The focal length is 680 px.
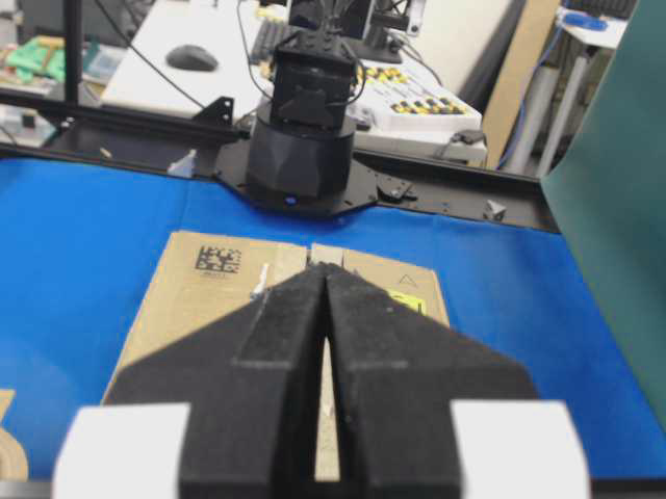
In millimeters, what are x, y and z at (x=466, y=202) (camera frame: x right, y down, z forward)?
(187, -76, 915)

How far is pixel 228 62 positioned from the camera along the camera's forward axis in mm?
1359

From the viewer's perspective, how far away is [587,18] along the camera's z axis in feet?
9.026

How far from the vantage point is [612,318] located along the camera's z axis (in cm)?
70.4

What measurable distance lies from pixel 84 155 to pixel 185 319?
487 mm

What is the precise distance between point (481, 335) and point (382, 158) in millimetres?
386

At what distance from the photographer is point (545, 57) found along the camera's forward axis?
277.9 centimetres

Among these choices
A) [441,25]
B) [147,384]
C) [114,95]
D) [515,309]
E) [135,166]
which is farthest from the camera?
[441,25]

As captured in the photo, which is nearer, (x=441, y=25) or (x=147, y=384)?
(x=147, y=384)

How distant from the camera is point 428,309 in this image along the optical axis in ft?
1.594

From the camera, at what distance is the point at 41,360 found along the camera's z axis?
52.5 centimetres

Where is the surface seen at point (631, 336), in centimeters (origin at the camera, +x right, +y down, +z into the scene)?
(29.8, 7.7, 66.5)

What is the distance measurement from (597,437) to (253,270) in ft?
1.051

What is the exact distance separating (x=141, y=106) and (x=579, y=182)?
0.667 metres

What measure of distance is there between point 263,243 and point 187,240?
57 millimetres

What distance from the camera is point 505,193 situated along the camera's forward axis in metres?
0.964

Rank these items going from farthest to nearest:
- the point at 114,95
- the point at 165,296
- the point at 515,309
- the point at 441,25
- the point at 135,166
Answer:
the point at 441,25 → the point at 114,95 → the point at 135,166 → the point at 515,309 → the point at 165,296

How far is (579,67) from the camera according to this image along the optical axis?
8.629 feet

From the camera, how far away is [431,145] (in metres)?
1.201

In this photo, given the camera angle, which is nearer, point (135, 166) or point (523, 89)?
point (135, 166)

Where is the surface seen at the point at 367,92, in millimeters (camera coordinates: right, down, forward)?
(76, -321, 1300)

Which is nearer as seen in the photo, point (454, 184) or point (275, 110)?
point (275, 110)

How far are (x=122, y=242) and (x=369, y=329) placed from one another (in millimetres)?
631
